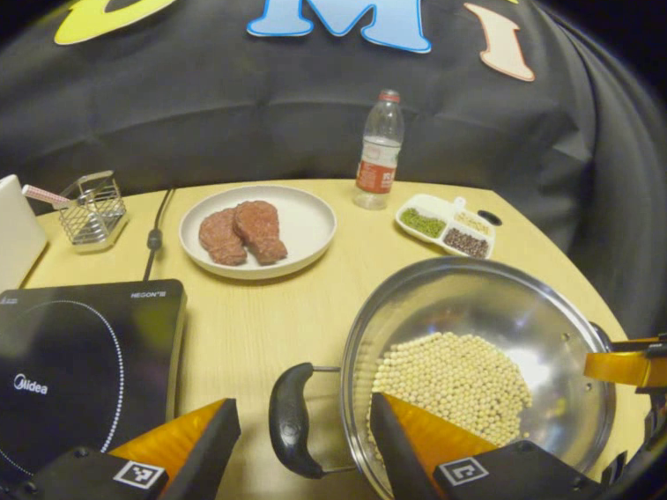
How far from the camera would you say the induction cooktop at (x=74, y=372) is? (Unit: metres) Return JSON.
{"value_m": 0.129}

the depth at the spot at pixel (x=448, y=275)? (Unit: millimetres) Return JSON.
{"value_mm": 252}

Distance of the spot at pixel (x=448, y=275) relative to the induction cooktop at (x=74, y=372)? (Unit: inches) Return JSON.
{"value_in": 13.6}

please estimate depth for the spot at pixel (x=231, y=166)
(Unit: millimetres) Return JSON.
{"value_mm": 506}

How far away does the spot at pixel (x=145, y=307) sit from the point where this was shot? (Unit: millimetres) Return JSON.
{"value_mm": 201}

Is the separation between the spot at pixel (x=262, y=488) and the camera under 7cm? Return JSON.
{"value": false}

